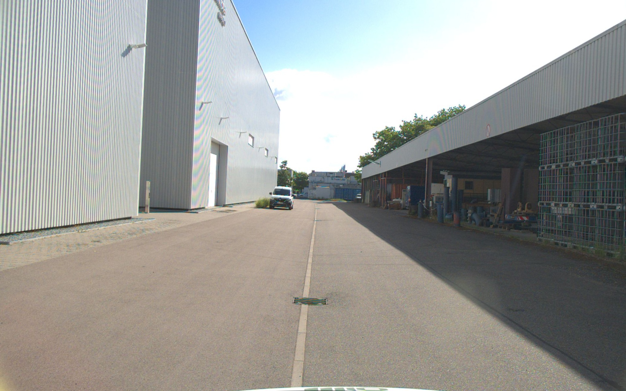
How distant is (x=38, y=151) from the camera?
42.3ft

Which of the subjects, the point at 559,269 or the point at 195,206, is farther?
the point at 195,206

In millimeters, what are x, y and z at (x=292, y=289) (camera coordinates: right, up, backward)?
(-410, -1483, -8431)

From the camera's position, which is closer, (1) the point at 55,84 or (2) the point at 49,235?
(2) the point at 49,235

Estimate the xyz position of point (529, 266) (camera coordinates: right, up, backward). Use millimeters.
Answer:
(4518, -1507, -11235)

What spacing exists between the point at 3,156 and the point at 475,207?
1020 inches

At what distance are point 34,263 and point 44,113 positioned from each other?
5.77 m

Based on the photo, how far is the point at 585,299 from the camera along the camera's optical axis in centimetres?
765

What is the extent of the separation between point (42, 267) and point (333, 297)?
466 centimetres

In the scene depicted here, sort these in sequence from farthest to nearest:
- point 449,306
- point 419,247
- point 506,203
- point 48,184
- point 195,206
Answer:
point 195,206, point 506,203, point 419,247, point 48,184, point 449,306

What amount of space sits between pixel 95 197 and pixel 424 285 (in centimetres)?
1164

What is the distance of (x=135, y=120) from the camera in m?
19.5

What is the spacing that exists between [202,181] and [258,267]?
21.8 metres

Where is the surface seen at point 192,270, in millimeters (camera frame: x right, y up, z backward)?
(-2237, -1321, -9365)

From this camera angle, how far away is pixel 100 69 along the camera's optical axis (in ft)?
53.3

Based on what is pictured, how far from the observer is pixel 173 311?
249 inches

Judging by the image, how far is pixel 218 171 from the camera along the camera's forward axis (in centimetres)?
3974

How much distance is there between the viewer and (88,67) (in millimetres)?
15367

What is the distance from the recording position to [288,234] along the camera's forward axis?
1831 centimetres

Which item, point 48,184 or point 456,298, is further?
point 48,184

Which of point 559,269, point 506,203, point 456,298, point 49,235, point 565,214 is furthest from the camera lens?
point 506,203

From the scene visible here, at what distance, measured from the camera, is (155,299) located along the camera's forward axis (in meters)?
6.83

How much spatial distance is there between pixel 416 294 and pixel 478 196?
28.5m
